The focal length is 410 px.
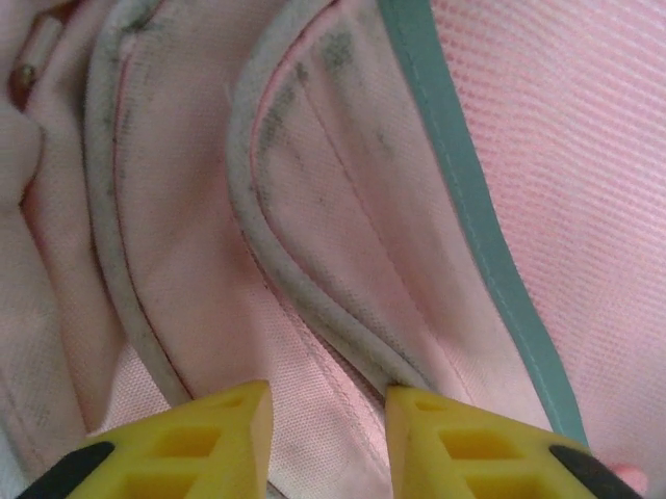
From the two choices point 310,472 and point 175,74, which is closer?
point 175,74

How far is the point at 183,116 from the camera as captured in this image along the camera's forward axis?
0.084 m

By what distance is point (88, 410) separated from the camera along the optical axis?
90mm

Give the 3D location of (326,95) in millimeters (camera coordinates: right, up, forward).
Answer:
(0, 33, 85)

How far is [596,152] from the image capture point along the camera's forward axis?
9.8 cm

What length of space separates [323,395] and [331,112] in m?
0.068

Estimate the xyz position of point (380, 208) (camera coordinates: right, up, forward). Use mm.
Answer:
(13, 10, 95)

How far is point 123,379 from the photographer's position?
0.313 feet

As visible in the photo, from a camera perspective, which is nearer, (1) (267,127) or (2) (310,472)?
(1) (267,127)

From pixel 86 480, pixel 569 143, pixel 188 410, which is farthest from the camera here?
pixel 569 143

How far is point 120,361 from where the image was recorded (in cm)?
9.5

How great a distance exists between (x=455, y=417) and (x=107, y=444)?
59 millimetres

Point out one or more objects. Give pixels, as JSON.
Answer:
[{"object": "grubby white piping cord", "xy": [266, 250]}]

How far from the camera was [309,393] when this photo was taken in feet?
0.337

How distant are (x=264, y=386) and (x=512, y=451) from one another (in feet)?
0.159

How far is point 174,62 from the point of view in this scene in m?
0.081

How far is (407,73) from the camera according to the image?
0.285ft
